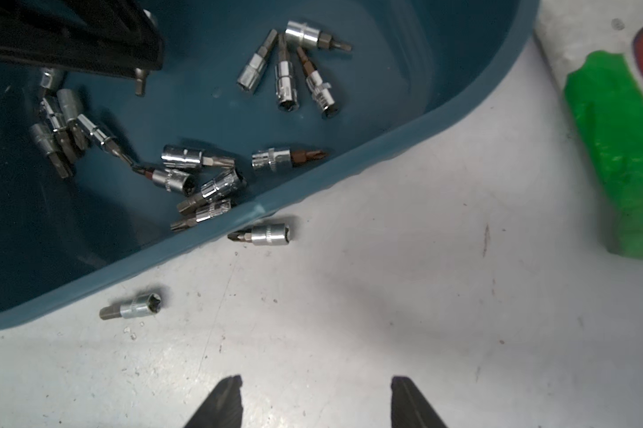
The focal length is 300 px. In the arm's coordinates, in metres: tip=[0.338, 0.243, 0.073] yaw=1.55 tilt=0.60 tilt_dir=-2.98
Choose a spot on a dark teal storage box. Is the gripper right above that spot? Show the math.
Dark teal storage box: at (13, 241)
Where the gripper would land: (333, 346)
Gap right in the image ≈ -0.159 m
Gap up in the image ≈ 0.048 m
Image right, in the arm's axes = (cos(yaw), sin(yaw)) = (cos(1.55), sin(1.55)) = (0.021, 1.000)
Image up, in the arm's axes = (-sin(yaw), cos(yaw)) = (-1.000, 0.021)
Move = gap right × image right + gap up × image up = -0.159 × (0.021, 1.000) + 0.048 × (-1.000, 0.021) = (-0.051, -0.158) m
New position = tip + move = (0.338, 0.243) + (-0.051, -0.158) = (0.287, 0.085) m
Length of the move = √((-0.051)² + (-0.158)²) = 0.166 m
Lined up (within 0.02 m)? 0.166 ≥ 0.02, so no
